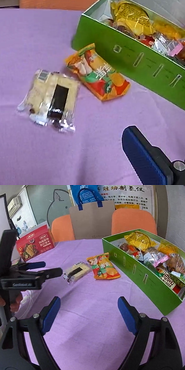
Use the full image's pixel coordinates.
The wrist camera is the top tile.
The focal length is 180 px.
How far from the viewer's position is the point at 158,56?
26.2 centimetres

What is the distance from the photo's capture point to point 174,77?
0.276 metres

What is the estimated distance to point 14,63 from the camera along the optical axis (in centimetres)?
24.1

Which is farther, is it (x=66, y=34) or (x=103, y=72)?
(x=66, y=34)

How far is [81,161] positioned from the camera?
189 millimetres

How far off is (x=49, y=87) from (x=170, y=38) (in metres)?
0.255

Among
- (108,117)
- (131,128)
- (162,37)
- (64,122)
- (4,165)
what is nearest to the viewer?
(131,128)

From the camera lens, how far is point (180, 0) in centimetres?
66.7

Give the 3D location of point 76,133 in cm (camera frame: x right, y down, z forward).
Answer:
(-1.7, 4.8, 20.8)

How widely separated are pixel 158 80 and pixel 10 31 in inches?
10.56

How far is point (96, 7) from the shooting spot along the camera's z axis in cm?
34.2

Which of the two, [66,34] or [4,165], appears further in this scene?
[66,34]

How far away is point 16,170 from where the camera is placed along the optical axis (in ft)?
0.511

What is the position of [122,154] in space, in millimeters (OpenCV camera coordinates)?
(39, 75, 212)

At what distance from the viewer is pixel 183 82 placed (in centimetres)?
27.4

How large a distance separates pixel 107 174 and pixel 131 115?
0.095 metres

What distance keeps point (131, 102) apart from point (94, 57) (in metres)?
0.088
